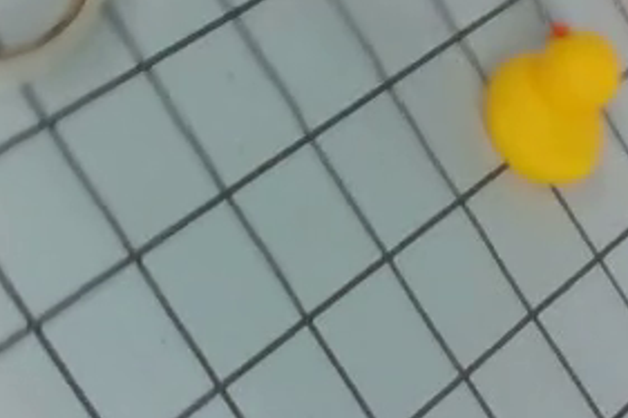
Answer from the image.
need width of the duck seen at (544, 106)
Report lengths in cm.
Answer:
4.2 cm
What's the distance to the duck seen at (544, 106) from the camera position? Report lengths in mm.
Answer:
488 mm
